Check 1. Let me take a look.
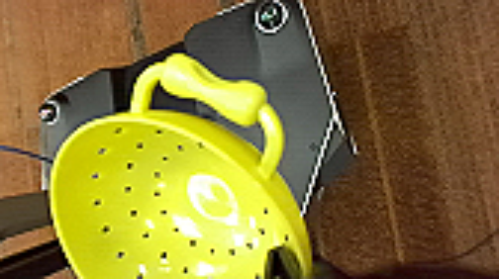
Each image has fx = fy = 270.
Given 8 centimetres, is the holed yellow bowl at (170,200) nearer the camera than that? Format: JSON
{"estimate": false}
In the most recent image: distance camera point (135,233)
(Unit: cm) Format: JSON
{"estimate_cm": 15.8}
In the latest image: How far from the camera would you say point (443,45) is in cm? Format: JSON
{"estimate_cm": 62.1}
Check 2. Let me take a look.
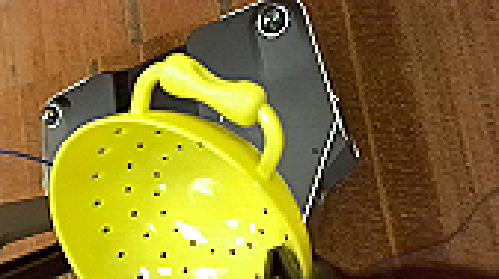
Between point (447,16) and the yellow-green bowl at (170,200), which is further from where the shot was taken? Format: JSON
{"estimate": "point (447,16)"}
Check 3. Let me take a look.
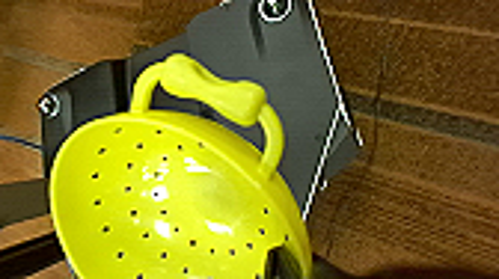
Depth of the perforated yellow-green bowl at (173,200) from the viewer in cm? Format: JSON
{"estimate_cm": 15.0}
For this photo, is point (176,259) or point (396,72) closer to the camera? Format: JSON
{"estimate": "point (176,259)"}
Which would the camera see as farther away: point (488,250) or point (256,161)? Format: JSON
{"estimate": "point (488,250)"}
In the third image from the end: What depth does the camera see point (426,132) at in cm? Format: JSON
{"estimate_cm": 63.0}
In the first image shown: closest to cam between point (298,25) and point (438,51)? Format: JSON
{"estimate": "point (298,25)"}
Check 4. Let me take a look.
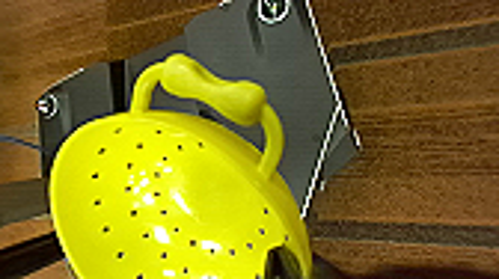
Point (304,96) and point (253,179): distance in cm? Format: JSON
{"estimate_cm": 31.4}
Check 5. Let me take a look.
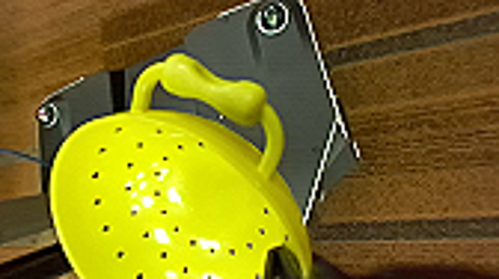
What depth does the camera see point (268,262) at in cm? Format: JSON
{"estimate_cm": 11.2}
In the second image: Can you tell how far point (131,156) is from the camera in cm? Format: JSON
{"estimate_cm": 14.9}
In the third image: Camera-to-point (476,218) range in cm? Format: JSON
{"estimate_cm": 60.8}
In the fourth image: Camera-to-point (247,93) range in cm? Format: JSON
{"estimate_cm": 11.9}
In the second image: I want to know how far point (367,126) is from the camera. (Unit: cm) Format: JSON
{"estimate_cm": 66.7}
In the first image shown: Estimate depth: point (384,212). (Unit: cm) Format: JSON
{"estimate_cm": 65.2}
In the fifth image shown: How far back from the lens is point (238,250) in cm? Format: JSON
{"estimate_cm": 14.2}
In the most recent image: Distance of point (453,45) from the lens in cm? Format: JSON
{"estimate_cm": 62.2}
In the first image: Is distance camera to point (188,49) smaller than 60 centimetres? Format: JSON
{"estimate": true}
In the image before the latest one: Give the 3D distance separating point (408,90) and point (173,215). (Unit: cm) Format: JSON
{"estimate_cm": 66.8}
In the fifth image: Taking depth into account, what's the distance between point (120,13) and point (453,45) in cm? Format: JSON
{"estimate_cm": 97.8}
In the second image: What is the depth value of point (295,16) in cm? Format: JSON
{"estimate_cm": 44.5}
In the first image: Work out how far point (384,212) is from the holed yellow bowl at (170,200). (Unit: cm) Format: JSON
{"estimate_cm": 63.4}
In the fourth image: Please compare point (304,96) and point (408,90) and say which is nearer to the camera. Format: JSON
{"estimate": "point (304,96)"}
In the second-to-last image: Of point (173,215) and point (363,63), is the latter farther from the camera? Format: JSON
{"estimate": true}
